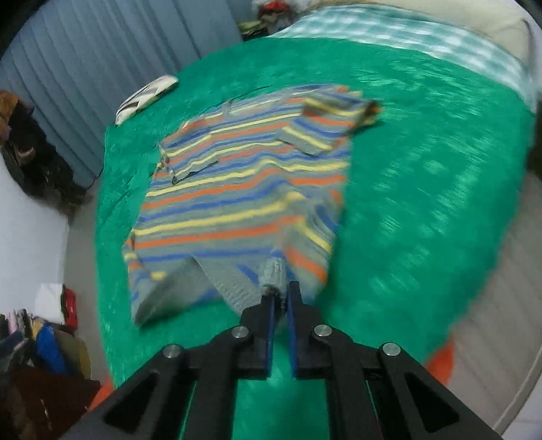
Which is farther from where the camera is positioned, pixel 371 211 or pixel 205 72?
pixel 205 72

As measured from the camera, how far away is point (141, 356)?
0.635 ft

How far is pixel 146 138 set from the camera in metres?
0.567

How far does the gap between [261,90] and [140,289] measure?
1.716 feet

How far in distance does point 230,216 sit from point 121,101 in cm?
214.7

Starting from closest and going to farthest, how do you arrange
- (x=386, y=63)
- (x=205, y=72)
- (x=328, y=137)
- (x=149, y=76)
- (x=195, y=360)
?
(x=195, y=360) → (x=328, y=137) → (x=386, y=63) → (x=205, y=72) → (x=149, y=76)

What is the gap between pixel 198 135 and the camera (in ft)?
1.413

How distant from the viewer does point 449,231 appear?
18.5 cm

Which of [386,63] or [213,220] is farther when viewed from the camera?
[386,63]

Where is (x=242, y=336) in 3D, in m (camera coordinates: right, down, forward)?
(-0.012, 0.045, 0.076)

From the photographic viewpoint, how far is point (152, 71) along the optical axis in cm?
146.1

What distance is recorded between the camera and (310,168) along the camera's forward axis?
285mm

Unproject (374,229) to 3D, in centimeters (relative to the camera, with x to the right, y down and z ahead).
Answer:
(11.1, 1.0, 21.8)

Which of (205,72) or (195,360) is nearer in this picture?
(195,360)

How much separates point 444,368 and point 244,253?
0.241 meters

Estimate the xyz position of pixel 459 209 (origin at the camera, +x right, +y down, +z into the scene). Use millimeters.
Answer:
(229, -17, 193)

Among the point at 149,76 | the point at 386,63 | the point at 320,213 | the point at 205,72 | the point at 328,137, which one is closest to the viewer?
the point at 320,213

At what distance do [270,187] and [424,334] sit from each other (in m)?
0.245

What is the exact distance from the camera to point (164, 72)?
1.520 meters

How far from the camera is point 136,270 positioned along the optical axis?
0.262 metres

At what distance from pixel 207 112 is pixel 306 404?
2.022 ft

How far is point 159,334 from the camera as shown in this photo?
0.208m

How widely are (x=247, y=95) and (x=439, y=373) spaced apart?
642 mm
